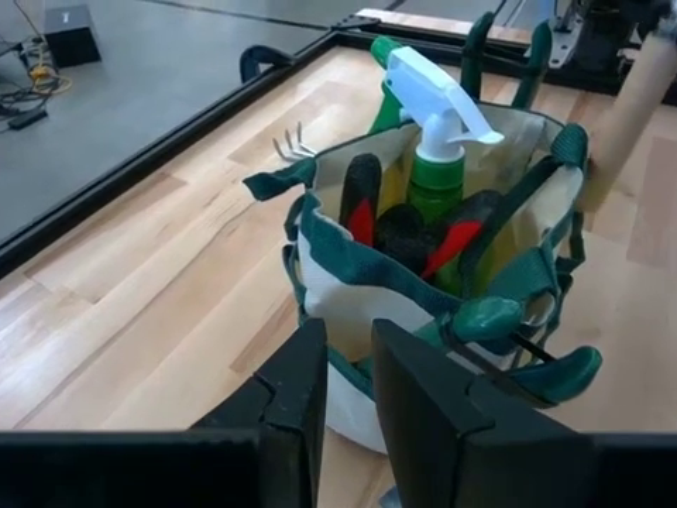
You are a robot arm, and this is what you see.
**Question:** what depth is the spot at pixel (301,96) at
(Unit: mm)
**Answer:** 595 millimetres

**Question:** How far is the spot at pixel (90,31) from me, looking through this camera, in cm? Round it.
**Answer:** 277 centimetres

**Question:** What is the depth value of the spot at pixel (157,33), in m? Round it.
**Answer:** 3.17 metres

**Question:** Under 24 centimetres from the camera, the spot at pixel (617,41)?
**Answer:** no

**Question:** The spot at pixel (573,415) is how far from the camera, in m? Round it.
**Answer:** 0.29 metres

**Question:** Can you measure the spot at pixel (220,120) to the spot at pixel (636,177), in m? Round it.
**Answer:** 0.45 metres

